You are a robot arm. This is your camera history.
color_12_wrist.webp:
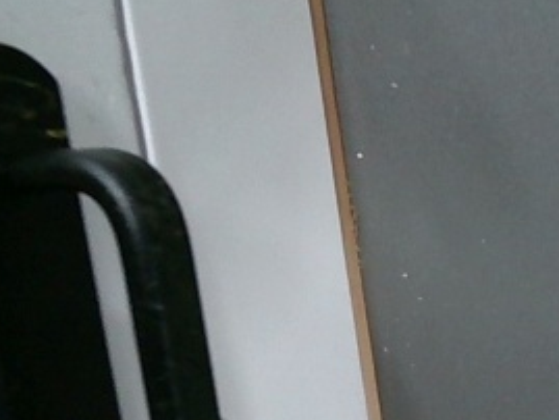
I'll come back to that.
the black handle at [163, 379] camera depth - 0.147m
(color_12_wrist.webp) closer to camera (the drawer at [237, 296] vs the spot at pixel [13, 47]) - the spot at pixel [13, 47]
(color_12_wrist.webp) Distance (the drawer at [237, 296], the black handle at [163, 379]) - 0.076m
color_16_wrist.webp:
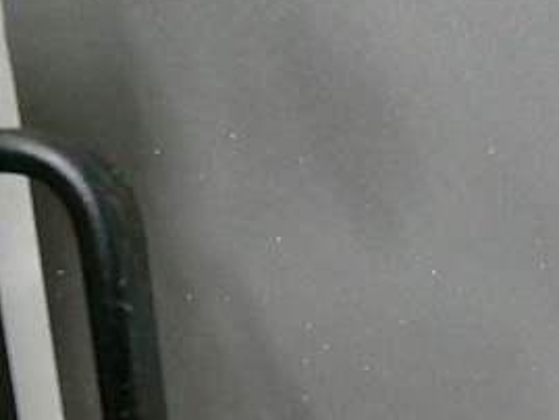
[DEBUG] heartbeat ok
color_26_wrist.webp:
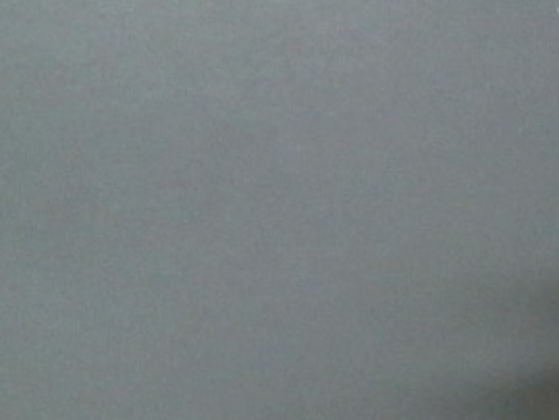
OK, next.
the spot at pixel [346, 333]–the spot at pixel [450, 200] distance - 0.121m
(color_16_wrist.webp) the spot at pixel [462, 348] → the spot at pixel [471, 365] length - 0.007m
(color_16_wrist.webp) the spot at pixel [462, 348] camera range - 0.272m
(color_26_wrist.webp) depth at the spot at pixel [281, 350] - 0.584m
